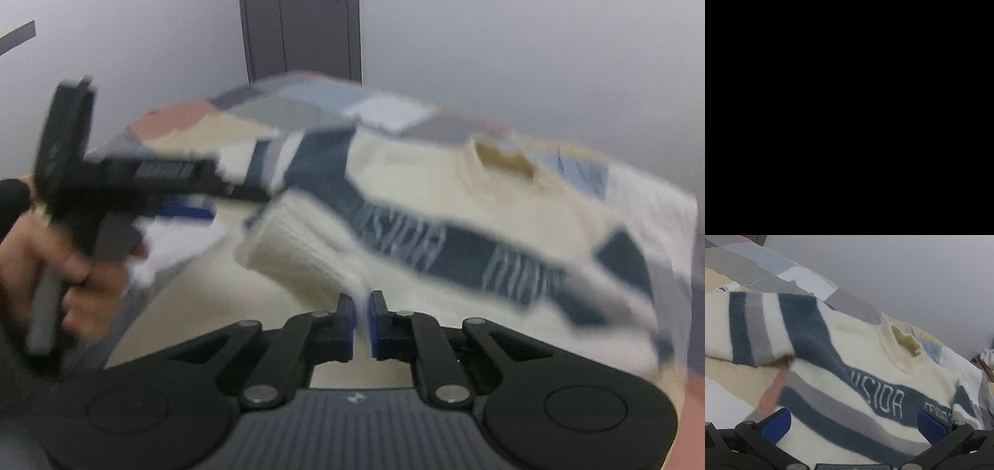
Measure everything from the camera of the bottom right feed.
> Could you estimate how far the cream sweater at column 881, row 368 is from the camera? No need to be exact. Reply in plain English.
I'd estimate 40 cm.
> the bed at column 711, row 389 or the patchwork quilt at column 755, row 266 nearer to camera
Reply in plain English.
Pretty sure it's the bed.
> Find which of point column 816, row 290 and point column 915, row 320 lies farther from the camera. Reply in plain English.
Point column 915, row 320 is farther.
